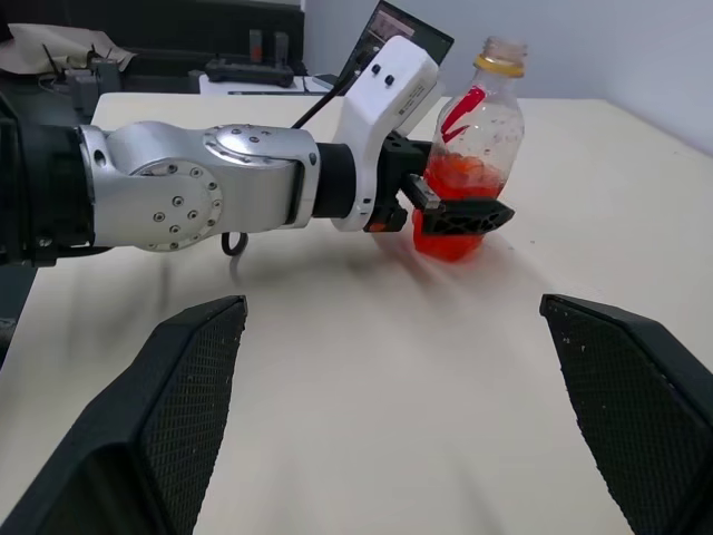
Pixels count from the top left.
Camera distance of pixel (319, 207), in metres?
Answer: 0.281 m.
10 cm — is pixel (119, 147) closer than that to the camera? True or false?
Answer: False.
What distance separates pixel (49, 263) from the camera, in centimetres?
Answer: 21.5 cm.
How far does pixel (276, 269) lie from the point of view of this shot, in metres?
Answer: 0.316 m.
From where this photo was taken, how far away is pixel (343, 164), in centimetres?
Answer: 27.3 cm.
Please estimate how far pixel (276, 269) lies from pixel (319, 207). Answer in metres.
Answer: 0.062 m.
